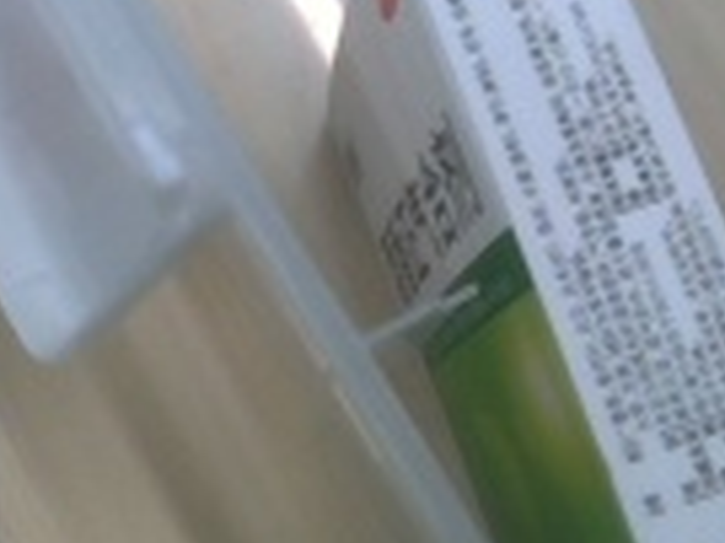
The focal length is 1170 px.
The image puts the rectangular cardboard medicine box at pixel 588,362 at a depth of 150mm.
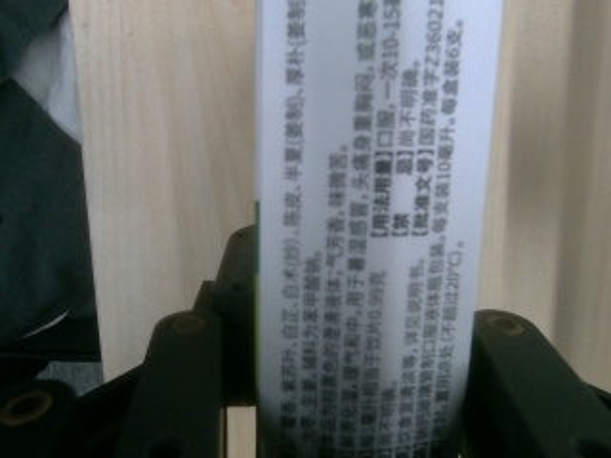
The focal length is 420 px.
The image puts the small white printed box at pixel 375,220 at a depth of 61mm.
